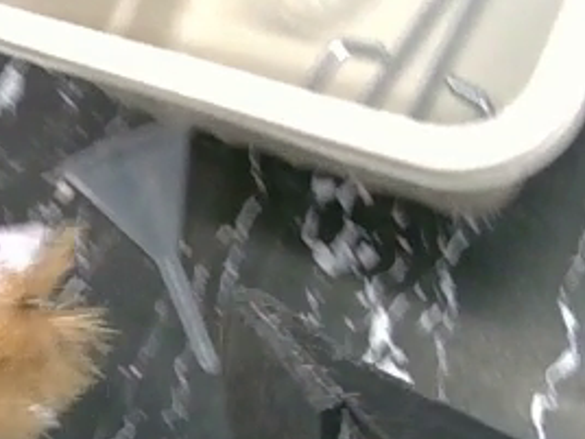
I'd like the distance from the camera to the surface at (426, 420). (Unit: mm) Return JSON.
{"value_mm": 97}
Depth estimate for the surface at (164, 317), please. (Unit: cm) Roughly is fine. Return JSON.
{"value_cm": 42}
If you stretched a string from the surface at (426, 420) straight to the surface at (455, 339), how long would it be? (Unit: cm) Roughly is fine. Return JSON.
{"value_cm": 30}
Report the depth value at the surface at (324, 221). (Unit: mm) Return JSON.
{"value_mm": 418}
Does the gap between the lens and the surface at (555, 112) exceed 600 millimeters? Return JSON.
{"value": false}
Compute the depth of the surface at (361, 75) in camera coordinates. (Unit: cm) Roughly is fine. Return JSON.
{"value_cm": 43}
